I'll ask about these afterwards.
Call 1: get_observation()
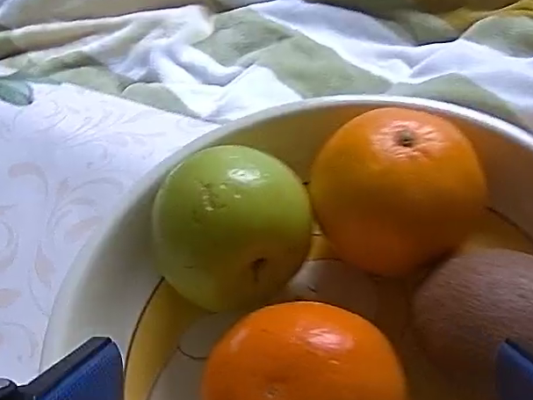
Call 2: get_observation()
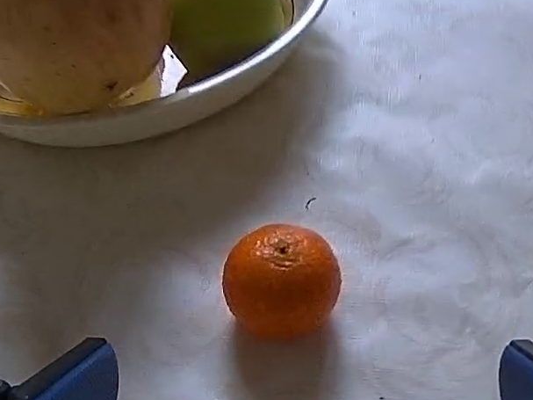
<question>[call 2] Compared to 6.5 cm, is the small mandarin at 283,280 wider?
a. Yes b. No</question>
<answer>b.</answer>
